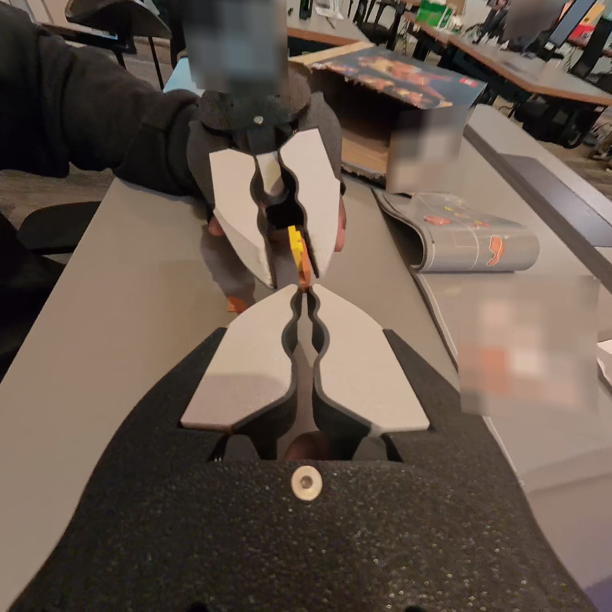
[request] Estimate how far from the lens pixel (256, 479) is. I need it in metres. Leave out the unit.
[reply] 0.050
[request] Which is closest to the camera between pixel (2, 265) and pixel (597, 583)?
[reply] pixel (597, 583)
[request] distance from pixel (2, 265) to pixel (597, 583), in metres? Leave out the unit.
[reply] 0.459
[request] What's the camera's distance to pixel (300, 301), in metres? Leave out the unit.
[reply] 0.121
